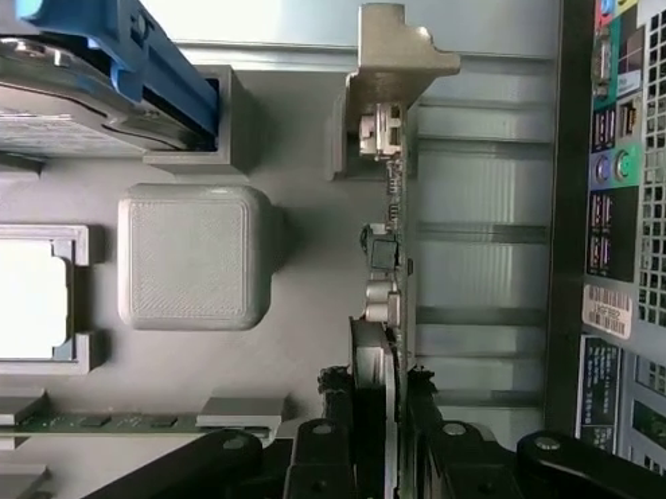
the gpu at <381, 311> z-depth ... 16 cm.
distance camera to point <532, 331> ... 25 cm.
range point <162, 238> to the gpu at <381, 311> ... 7 cm.
point <319, 35> distance from lens ... 24 cm.
straight-line distance point <319, 35> to point <532, 331> ... 17 cm.
point <137, 436> range from camera ... 23 cm.
more remote of point <61, 367> and point <162, 238> ... Point <61, 367>.
